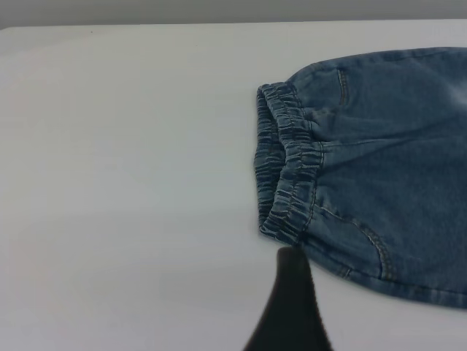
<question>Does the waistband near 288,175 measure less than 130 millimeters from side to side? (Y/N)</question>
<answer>Y</answer>
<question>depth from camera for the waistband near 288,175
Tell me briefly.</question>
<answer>The distance from the camera to the waistband near 288,175 is 50.2 centimeters.</answer>
